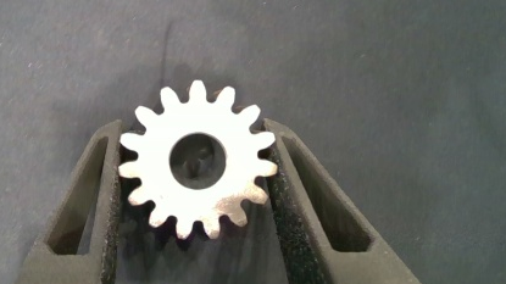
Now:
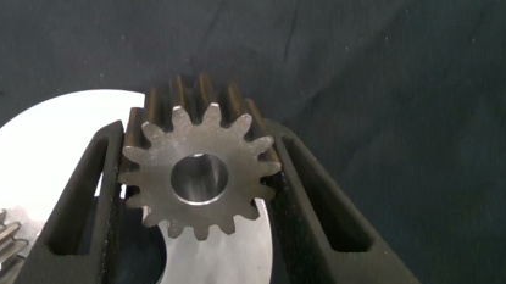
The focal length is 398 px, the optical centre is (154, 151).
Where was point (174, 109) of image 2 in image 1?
moved
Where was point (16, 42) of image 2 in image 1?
out of view
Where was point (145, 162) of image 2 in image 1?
moved
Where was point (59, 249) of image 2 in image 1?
on the gripper
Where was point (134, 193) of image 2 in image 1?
on the gripper
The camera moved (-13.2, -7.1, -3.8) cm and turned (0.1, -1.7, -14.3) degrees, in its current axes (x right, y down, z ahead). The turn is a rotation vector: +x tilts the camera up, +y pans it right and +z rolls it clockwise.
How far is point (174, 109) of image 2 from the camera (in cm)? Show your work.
In image 1: it moved, so can't triangulate
Estimated depth ≈ 9.5 cm
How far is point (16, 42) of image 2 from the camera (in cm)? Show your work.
In image 1: out of view, so can't triangulate
Estimated depth ≈ 16.7 cm
